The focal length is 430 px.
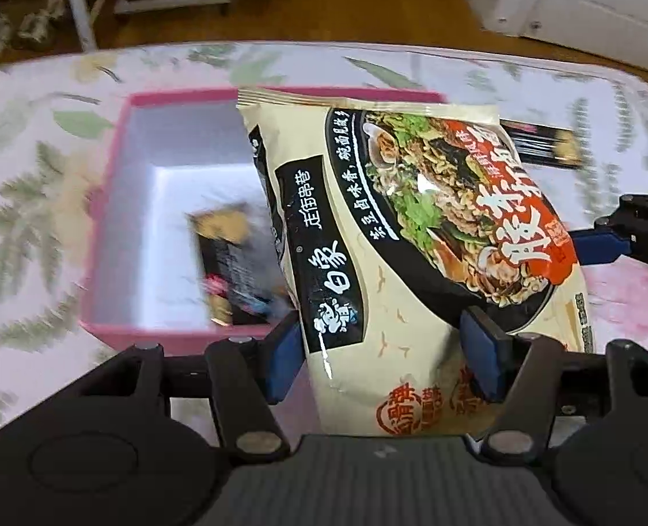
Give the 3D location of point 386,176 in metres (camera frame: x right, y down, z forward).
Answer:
(0.025, -0.034, 0.168)

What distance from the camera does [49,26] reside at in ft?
3.370

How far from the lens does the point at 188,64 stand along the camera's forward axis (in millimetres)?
490

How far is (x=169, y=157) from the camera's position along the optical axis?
0.410 meters

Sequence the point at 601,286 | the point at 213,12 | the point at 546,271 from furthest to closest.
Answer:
the point at 213,12 → the point at 601,286 → the point at 546,271

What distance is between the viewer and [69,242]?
1.243 ft

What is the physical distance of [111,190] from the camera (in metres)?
0.305

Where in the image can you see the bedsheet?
(2,185)

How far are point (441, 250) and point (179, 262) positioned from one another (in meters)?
0.287

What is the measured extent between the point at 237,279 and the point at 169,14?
3.844 ft

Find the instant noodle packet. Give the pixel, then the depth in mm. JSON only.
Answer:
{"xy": [411, 266], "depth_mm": 159}

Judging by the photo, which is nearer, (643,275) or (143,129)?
(143,129)

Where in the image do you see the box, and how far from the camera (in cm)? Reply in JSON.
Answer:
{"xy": [106, 208], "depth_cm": 29.6}

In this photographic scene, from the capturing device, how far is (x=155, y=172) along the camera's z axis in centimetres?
41.8

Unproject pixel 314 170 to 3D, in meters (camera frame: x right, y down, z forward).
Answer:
(-0.004, -0.036, 0.165)

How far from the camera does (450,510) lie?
4.7cm

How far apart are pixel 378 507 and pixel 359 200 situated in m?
0.126

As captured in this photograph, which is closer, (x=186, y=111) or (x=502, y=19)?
(x=186, y=111)

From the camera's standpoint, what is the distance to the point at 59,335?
346 mm
